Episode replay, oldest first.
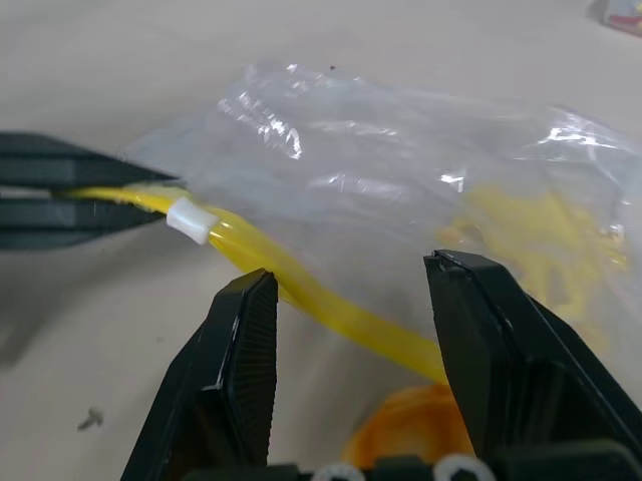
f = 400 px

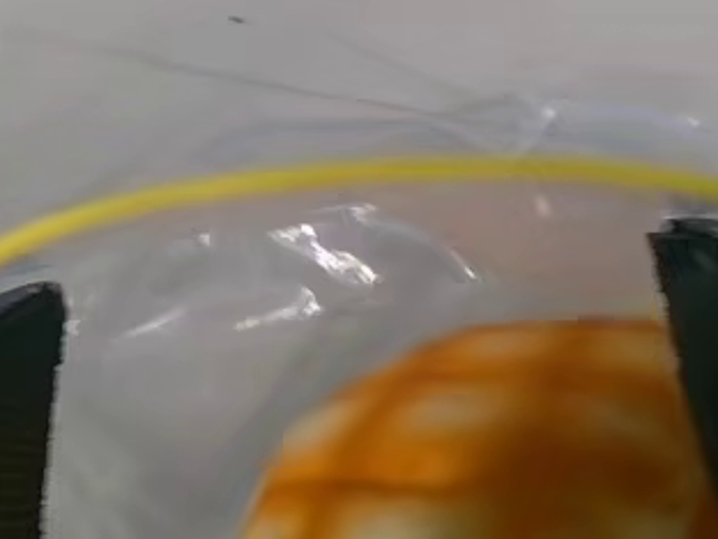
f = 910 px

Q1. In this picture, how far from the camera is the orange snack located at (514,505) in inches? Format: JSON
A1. {"estimate_in": 4.6}

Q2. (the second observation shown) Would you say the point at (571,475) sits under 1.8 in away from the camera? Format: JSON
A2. {"estimate": false}

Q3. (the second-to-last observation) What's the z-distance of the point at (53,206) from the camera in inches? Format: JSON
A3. {"estimate_in": 4.9}

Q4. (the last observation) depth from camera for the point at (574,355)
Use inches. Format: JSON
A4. {"estimate_in": 5.1}

